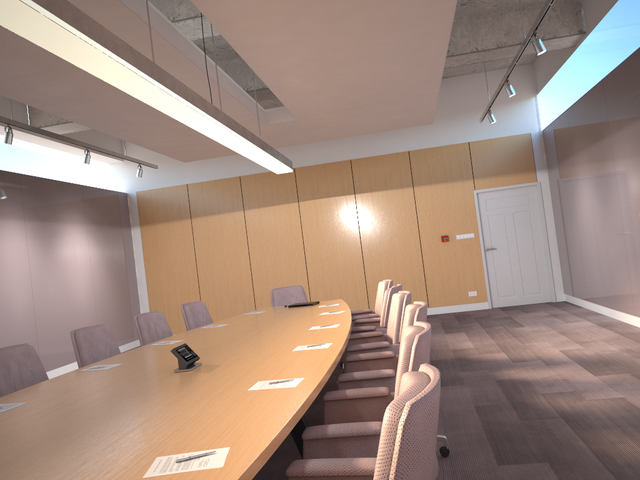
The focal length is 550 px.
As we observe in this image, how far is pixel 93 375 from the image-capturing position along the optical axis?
11.3 ft

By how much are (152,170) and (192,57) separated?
21.9 ft

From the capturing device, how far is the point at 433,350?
266 inches

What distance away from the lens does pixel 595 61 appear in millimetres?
6925

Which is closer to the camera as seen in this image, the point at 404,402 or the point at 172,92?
the point at 404,402

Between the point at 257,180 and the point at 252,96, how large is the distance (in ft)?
9.02

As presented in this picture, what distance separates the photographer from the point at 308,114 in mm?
6956

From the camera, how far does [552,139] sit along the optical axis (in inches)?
366

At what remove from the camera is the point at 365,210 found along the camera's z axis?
10.3 metres

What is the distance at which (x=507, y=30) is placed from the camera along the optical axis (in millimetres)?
7314

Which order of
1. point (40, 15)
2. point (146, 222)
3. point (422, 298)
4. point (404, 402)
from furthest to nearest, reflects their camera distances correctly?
point (146, 222), point (422, 298), point (40, 15), point (404, 402)

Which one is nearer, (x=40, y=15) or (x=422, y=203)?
(x=40, y=15)

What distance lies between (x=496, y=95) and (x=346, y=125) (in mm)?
2084

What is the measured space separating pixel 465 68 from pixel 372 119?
309cm

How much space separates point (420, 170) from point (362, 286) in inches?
94.2

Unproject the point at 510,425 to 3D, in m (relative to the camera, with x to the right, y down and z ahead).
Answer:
(1.31, 1.28, 3.83)

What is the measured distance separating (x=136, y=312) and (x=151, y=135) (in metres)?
4.97

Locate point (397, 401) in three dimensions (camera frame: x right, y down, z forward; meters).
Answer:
(0.19, 0.40, 1.38)

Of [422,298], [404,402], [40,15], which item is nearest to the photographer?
[404,402]

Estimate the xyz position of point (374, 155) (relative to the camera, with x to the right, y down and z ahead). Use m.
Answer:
(1.01, -1.57, 10.34)

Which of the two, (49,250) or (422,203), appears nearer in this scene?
(49,250)

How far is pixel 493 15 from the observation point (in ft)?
24.1

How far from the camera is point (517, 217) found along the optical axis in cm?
997
